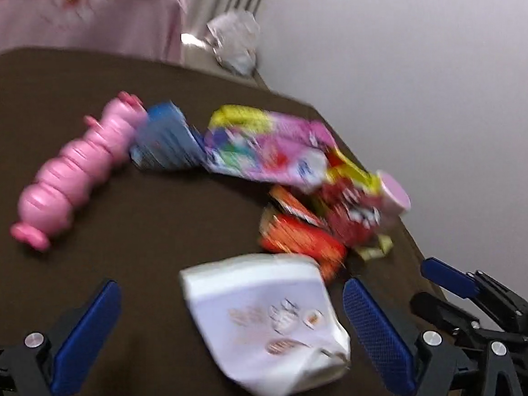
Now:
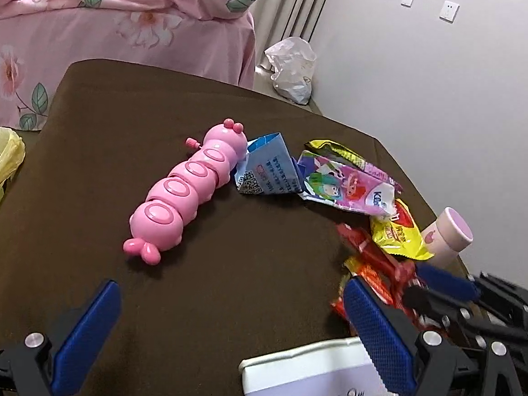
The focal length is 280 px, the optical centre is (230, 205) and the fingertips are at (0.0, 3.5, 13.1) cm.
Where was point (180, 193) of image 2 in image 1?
[66, 174]
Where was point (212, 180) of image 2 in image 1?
[104, 159]
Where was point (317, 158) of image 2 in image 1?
[227, 126]
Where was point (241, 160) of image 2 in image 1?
[140, 134]
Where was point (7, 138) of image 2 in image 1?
out of view
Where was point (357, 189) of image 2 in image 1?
[277, 157]
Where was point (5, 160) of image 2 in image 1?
out of view
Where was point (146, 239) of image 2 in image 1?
[32, 223]
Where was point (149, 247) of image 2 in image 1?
[35, 232]
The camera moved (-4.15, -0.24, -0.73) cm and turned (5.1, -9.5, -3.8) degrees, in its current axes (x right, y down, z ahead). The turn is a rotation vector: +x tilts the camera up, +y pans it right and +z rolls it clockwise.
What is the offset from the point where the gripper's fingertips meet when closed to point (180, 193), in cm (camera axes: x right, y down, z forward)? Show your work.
Match in image 1: (66, 174)
Lens distortion: too large to triangulate
Depth ≈ 17.1 cm
Right of the camera = (x - centre x) * depth / focal length = (180 - 230) * 17.1 / 280 = -3.1 cm
Down from the camera = (y - centre y) * depth / focal length = (193 - 205) * 17.1 / 280 = -0.7 cm
Offset = (right, down, depth) - fingertips = (-3.1, -0.7, 17.1) - (0.0, 3.5, 13.1) = (-3.1, -4.2, 4.0) cm
Would closing now pinch that exact spot? no
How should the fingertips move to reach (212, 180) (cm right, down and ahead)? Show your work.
Match in image 1: (104, 159)
Lens distortion: too large to triangulate
Depth ≈ 19.4 cm
Right of the camera = (x - centre x) * depth / focal length = (212 - 230) * 19.4 / 280 = -1.2 cm
Down from the camera = (y - centre y) * depth / focal length = (180 - 205) * 19.4 / 280 = -1.7 cm
Offset = (right, down, depth) - fingertips = (-1.2, -1.7, 19.4) - (0.0, 3.5, 13.1) = (-1.2, -5.2, 6.3) cm
Would closing now pinch that exact spot? no
